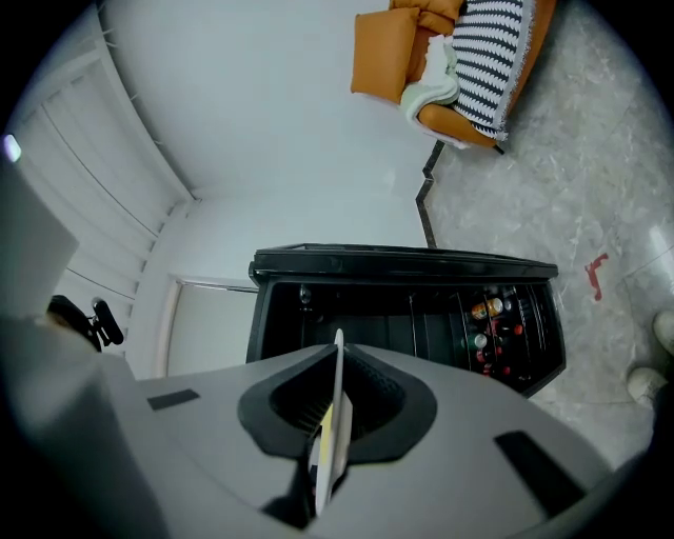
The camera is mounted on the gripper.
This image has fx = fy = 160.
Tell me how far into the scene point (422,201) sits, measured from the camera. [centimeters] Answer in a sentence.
In camera coordinates, point (422,201) has a depth of 145.4 centimeters.
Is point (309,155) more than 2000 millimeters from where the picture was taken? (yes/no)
no
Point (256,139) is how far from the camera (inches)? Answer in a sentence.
The camera is separated from point (256,139) by 40.7 inches.
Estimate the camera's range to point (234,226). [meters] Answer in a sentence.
Along the camera's viewing axis, point (234,226) is 1.310 meters out.
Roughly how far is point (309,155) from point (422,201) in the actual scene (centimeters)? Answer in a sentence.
The direct distance between point (309,155) and point (422,201) works out to 117.7 centimeters.
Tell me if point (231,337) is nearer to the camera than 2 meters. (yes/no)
yes
